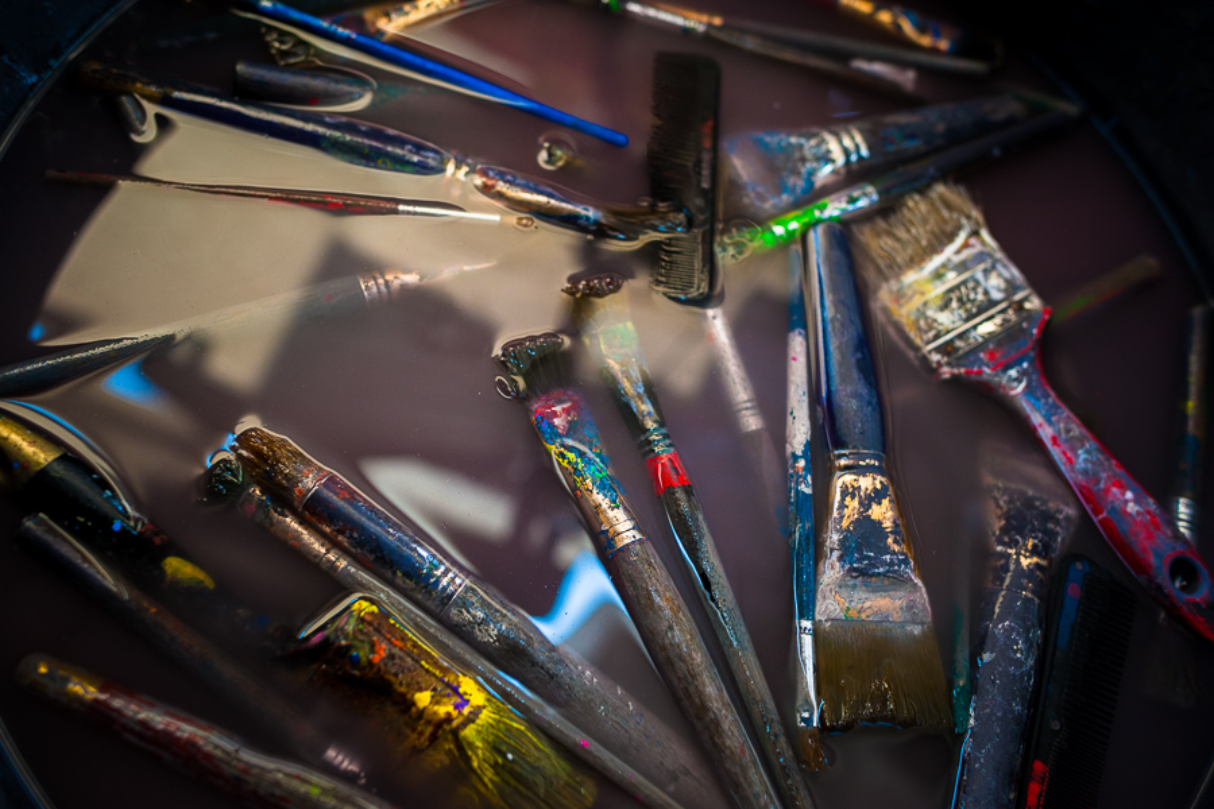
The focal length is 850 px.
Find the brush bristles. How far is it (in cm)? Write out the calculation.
Pixel: (881, 676)
Endpoints: (818, 654), (947, 697)
Span in pixels = √((947 − 818)² + (697 − 654)²) = 136 px
Real span ≈ 3.9 cm
Distance = focal length × real span ÷ span in pixels = 850 × 3.9 ÷ 136 = 24.4 cm
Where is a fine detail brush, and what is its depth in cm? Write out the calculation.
Pixel: (391, 155)
Endpoints: (80, 70), (679, 228)
Span in pixels = √((679 − 80)² + (228 − 70)²) = 619 px
Real span ≈ 21.3 cm
Distance = focal length × real span ÷ span in pixels = 850 × 21.3 ÷ 619 = 29.2 cm
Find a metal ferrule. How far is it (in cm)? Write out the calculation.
Pixel: (961, 298)
Endpoints: (897, 321), (1023, 275)
Span in pixels = √((1023 − 897)² + (321 − 275)²) = 134 px
Real span ≈ 4.7 cm
Distance = focal length × real span ÷ span in pixels = 850 × 4.7 ÷ 134 = 29.8 cm
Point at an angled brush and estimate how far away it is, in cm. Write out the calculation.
Pixel: (683, 511)
Endpoints: (590, 277), (800, 802)
Span in pixels = √((800 − 590)² + (802 − 277)²) = 565 px
Real span ≈ 17.6 cm
Distance = focal length × real span ÷ span in pixels = 850 × 17.6 ÷ 565 = 26.5 cm
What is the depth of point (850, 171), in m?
0.324
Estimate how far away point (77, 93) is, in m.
0.289
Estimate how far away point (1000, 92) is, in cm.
35.4
